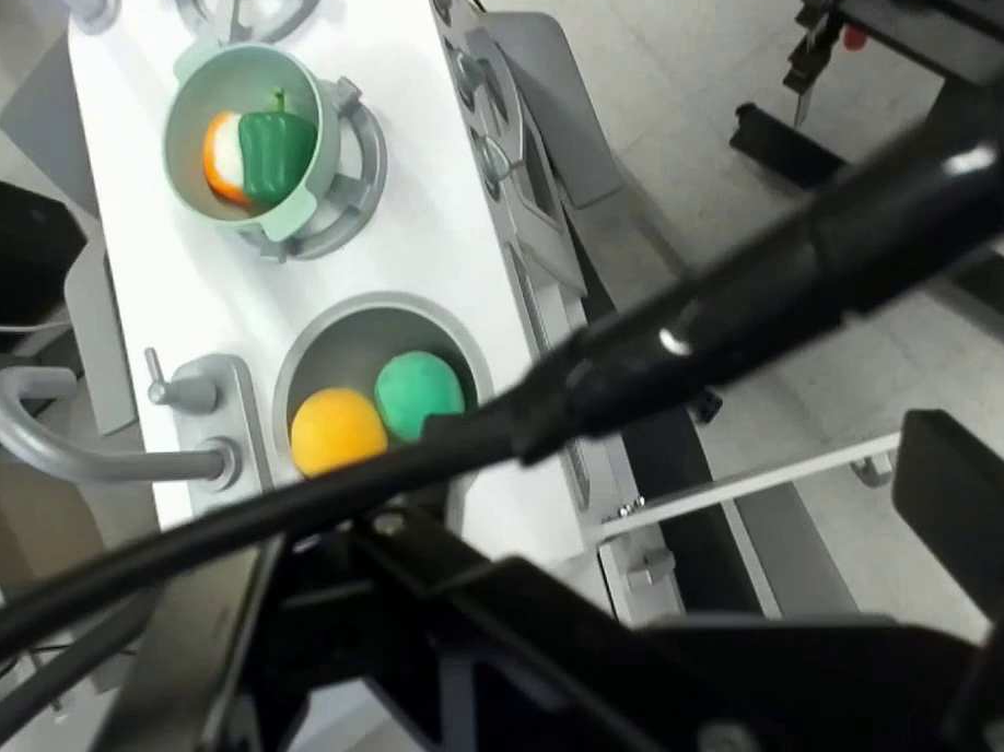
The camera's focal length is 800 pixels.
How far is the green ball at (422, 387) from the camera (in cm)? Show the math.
Physical size ≈ 5.7 cm
Edge pixels: (380, 414), (452, 369)
Apparent size = √((452 - 380)² + (414 - 369)²) = 85 px
Depth = focal length × physical size / apparent size = 800 × 5.7 / 85 = 53.6 cm
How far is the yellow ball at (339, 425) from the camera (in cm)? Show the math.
Physical size ≈ 6.1 cm
Edge pixels: (289, 442), (377, 413)
Apparent size = √((377 - 289)² + (442 - 413)²) = 93 px
Depth = focal length × physical size / apparent size = 800 × 6.1 / 93 = 52.5 cm
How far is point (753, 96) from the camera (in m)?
1.413
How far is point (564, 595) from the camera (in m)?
0.094
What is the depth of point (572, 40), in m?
1.539
